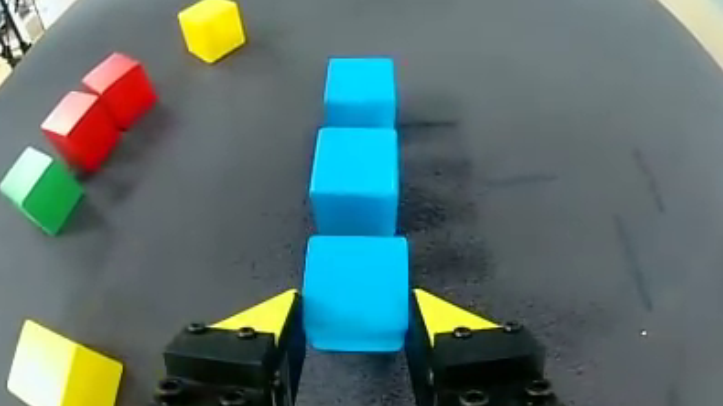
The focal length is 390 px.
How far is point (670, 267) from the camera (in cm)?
12.9
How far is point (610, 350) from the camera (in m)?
0.110
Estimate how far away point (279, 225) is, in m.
0.153
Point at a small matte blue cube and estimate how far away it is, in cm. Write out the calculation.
Position in the image: (354, 295)
Edge pixels: (301, 294), (409, 294)
Apparent size = 409 - 301 = 108 px
Real size ≈ 3.1 cm
Depth = focal length · real size / apparent size = 390 · 3.1 / 108 = 11.2 cm
